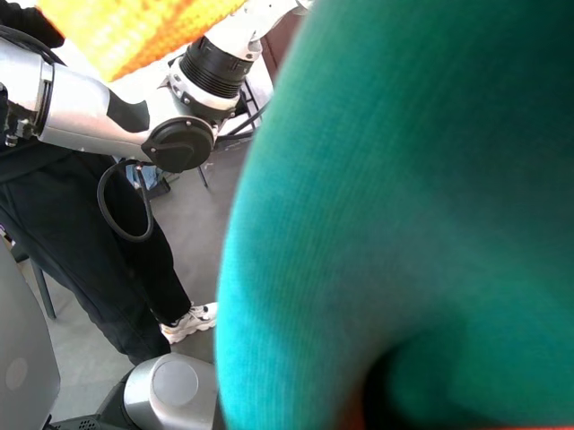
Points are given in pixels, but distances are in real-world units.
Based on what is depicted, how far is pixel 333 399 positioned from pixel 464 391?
2.4cm

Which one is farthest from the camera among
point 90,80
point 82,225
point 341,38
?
point 82,225

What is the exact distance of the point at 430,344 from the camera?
2.44 inches

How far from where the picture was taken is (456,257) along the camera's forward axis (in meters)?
0.061

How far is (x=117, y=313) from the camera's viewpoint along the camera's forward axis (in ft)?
3.001

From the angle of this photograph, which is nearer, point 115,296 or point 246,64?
point 246,64

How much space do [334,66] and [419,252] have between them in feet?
0.111

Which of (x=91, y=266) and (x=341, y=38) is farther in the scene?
(x=91, y=266)

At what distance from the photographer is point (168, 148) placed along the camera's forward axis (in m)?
0.339

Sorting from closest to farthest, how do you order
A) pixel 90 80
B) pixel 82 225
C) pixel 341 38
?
pixel 341 38 < pixel 90 80 < pixel 82 225

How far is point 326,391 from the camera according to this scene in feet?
0.193

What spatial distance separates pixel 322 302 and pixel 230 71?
0.297 m

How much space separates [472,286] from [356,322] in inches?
0.81

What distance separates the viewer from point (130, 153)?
1.095ft

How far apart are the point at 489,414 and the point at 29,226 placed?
0.920m

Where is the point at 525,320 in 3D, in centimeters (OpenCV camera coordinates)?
(4.0, 1.7, 5.7)

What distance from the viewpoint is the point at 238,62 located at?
0.306 metres

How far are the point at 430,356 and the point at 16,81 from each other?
1.064ft

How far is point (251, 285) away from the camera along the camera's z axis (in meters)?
0.054

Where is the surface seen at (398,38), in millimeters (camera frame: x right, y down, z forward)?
(14, -22, 43)

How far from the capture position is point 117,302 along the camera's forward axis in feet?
2.964

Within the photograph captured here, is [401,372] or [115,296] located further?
[115,296]

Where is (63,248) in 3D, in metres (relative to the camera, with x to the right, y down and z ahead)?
(-0.504, 0.078, 0.808)
